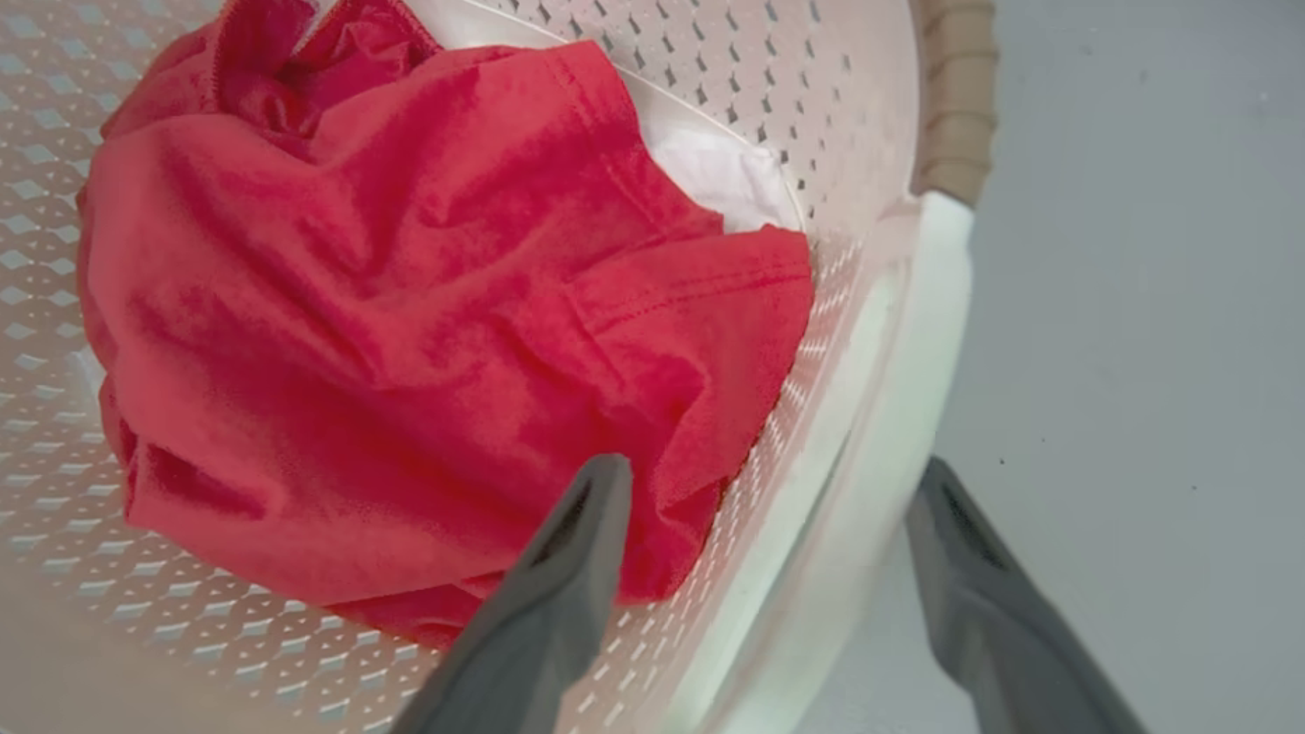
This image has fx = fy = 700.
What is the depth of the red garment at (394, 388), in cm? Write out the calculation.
Real size ≈ 17.1 cm
Opposite edges: (314, 605), (523, 47)
Apparent size = sqrt((523 - 314)^2 + (605 - 47)^2) = 596 px
Depth = focal length * real size / apparent size = 700 * 17.1 / 596 = 20.1 cm
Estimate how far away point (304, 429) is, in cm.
18.1
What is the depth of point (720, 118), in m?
0.225
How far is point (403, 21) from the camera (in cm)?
23.1
